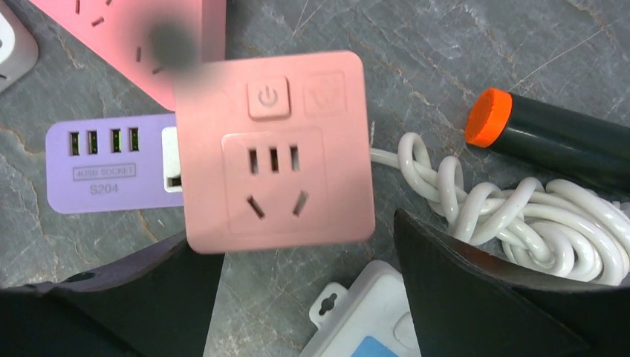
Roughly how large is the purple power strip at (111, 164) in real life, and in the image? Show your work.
True size: about 6.0 cm
Edge pixels: (46, 169), (162, 161)
Size in pixels = sqrt((162 - 46)^2 + (169 - 161)^2) = 116 px
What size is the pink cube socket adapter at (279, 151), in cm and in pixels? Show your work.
True size: about 5.8 cm
Edge pixels: (180, 160), (369, 144)
Size in pixels = sqrt((369 - 180)^2 + (160 - 144)^2) = 190 px
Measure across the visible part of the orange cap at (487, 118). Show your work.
True size: about 3.1 cm
Edge pixels: (477, 145), (500, 90)
Size in pixels = sqrt((500 - 477)^2 + (145 - 90)^2) = 60 px
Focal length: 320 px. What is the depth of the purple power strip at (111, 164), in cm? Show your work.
Distance = focal length * true size / size in pixels = 320 * 6.0 / 116 = 16.6 cm
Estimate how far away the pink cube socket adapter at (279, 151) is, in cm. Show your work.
Distance = focal length * true size / size in pixels = 320 * 5.8 / 190 = 9.8 cm
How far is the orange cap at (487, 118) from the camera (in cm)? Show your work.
Distance = focal length * true size / size in pixels = 320 * 3.1 / 60 = 16.5 cm
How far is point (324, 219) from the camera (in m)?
0.099
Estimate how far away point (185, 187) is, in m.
0.097
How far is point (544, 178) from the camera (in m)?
0.195
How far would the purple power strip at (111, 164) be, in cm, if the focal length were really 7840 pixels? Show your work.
Distance = focal length * true size / size in pixels = 7840 * 6.0 / 116 = 405.5 cm
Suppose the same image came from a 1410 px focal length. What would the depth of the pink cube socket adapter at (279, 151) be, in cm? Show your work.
Distance = focal length * true size / size in pixels = 1410 * 5.8 / 190 = 43.0 cm
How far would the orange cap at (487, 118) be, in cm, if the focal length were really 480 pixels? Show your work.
Distance = focal length * true size / size in pixels = 480 * 3.1 / 60 = 24.8 cm
